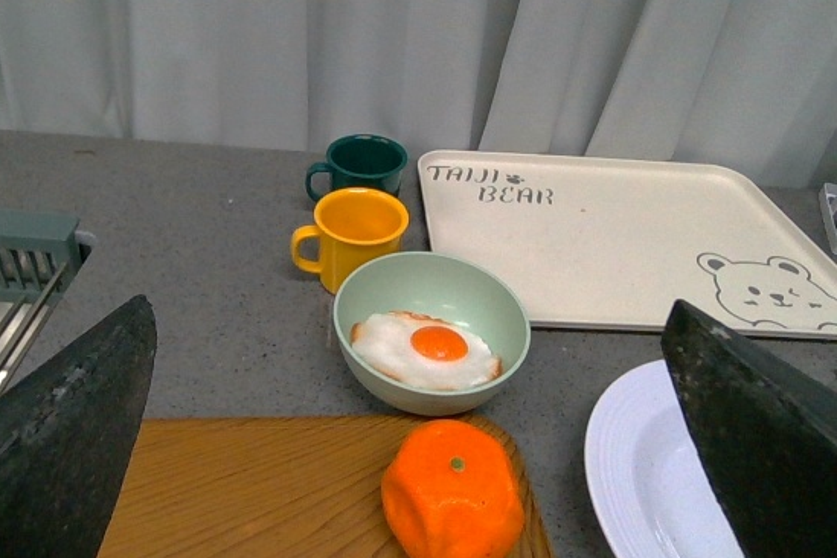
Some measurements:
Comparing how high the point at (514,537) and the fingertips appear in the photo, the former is lower.
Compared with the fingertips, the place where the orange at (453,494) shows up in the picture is lower.
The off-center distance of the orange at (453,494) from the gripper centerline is 0.042 m right.
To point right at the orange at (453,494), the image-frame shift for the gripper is down.
